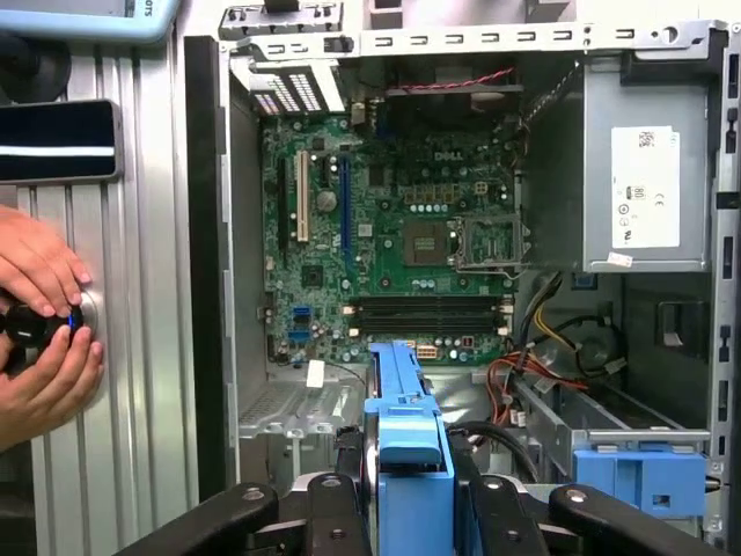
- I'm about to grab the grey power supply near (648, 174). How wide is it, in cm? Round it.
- Best guess: 14 cm.
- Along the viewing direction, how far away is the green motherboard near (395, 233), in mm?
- 445 mm or so.
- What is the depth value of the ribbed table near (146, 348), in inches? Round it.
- Approximately 19 in.
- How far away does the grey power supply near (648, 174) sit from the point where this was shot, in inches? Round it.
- The grey power supply near (648, 174) sits about 12 in away.
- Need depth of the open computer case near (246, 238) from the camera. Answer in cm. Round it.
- That's 41 cm.
